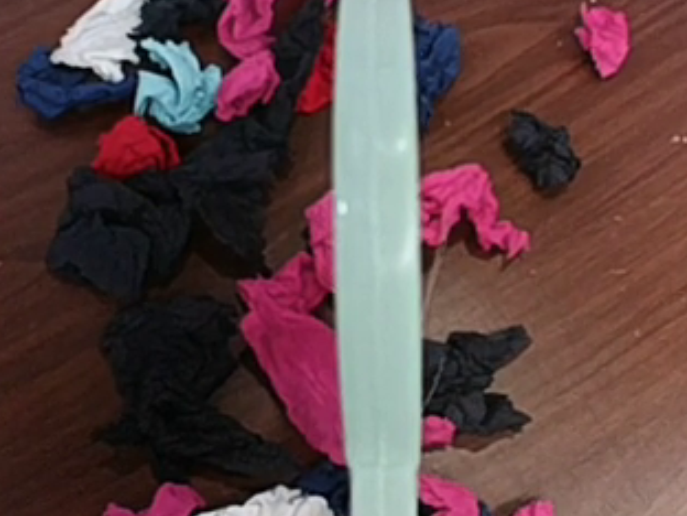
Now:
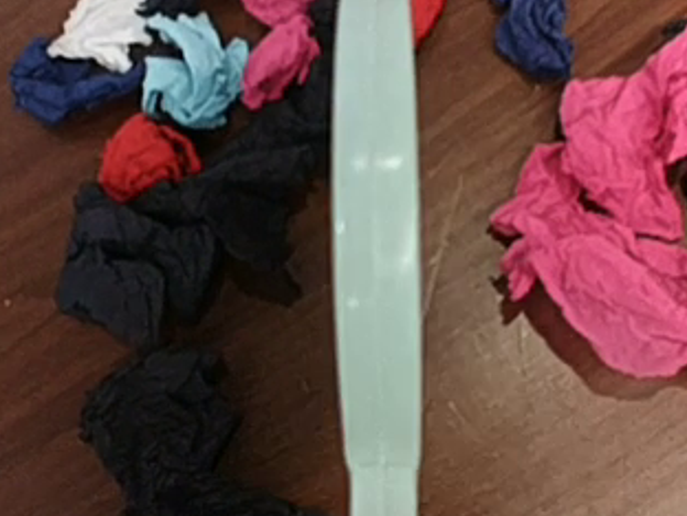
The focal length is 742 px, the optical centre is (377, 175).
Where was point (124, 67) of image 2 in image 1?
[117, 78]
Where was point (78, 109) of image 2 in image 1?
[72, 109]
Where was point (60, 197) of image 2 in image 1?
[52, 180]
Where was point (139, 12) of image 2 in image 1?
[131, 35]
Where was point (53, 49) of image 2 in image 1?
[55, 57]
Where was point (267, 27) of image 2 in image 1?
[237, 59]
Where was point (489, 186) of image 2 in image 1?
hidden
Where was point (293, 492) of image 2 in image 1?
[242, 424]
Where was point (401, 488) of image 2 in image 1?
on the gripper
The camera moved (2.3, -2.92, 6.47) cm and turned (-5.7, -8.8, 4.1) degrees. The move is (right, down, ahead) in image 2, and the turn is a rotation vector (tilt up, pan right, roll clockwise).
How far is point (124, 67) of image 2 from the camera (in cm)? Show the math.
Same point in image 1: (117, 78)
Lens distortion: too large to triangulate
Depth ≈ 26.4 cm
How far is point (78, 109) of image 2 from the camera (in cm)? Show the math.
Same point in image 1: (72, 109)
Lens distortion: too large to triangulate
Depth ≈ 27.0 cm
